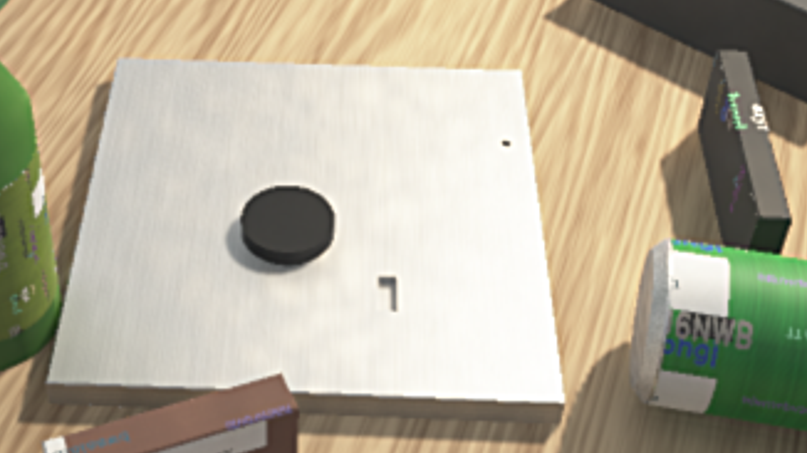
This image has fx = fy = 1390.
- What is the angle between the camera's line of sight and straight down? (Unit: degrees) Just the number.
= 45
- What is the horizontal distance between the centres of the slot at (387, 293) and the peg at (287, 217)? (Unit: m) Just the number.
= 0.04
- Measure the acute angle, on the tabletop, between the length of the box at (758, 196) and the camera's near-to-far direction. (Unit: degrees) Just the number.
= 2
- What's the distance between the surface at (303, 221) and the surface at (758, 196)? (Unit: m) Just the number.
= 0.16
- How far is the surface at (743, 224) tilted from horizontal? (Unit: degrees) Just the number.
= 89
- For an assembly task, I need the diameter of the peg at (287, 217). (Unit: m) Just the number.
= 0.03
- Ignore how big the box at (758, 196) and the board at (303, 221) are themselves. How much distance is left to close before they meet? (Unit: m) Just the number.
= 0.07
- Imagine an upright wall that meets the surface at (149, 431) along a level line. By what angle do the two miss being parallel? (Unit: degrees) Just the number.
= 90
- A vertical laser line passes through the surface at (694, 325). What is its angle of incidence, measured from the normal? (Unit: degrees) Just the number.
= 42
